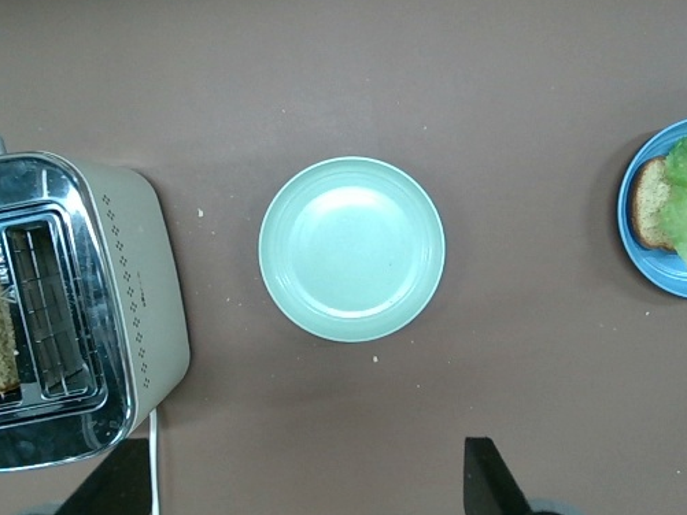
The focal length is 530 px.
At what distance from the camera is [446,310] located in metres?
0.60

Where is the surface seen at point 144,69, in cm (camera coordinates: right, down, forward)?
(-21.6, -20.5, 57.0)

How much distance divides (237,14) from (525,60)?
316 millimetres

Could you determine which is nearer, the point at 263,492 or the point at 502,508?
the point at 502,508

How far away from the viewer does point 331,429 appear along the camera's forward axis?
1.990ft

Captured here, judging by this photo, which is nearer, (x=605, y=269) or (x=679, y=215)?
(x=679, y=215)

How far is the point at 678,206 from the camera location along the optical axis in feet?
1.81

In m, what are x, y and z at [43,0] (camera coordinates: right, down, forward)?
(-0.324, -0.277, 0.562)

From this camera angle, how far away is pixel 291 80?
1.877 ft

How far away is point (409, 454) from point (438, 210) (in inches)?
11.01

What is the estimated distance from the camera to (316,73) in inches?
22.50

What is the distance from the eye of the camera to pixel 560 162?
0.58 m

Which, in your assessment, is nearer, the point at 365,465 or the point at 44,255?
the point at 44,255

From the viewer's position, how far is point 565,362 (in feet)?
1.97

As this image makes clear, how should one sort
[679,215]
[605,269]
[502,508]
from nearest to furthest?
[502,508] < [679,215] < [605,269]

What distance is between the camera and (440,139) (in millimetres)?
579

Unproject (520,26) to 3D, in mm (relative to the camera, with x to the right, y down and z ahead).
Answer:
(192, -250, 568)

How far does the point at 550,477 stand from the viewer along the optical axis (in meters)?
0.61

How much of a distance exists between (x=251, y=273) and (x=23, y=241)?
23.2 cm

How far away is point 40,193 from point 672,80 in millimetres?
634

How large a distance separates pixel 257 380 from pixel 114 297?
0.23 metres

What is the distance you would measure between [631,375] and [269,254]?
16.99 inches

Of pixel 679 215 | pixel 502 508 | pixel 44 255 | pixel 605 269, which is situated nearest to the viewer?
pixel 502 508
